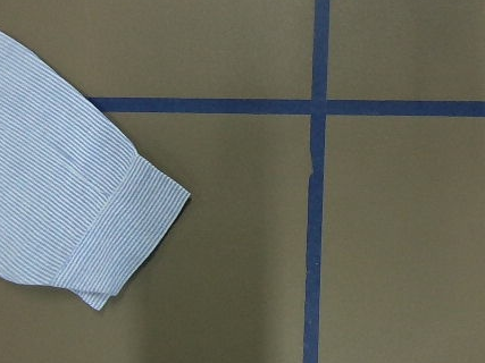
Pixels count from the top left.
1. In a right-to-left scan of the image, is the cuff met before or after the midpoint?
After
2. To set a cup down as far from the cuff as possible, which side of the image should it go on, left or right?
Right
